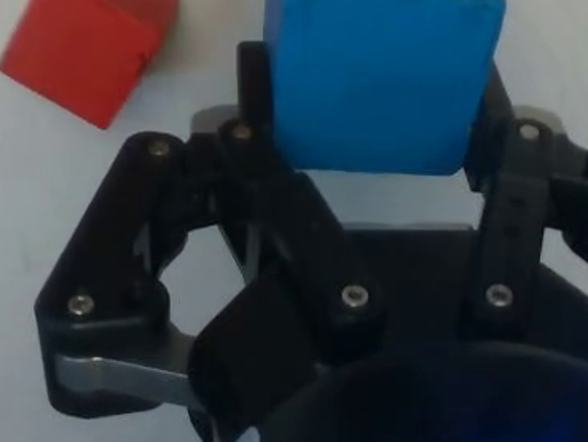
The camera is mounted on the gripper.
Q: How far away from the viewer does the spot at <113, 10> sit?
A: Its depth is about 35.1 cm.
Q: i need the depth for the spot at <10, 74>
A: 36.5 cm from the camera.
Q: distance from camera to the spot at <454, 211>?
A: I'd estimate 45.6 cm.
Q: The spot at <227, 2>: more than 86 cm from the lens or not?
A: no
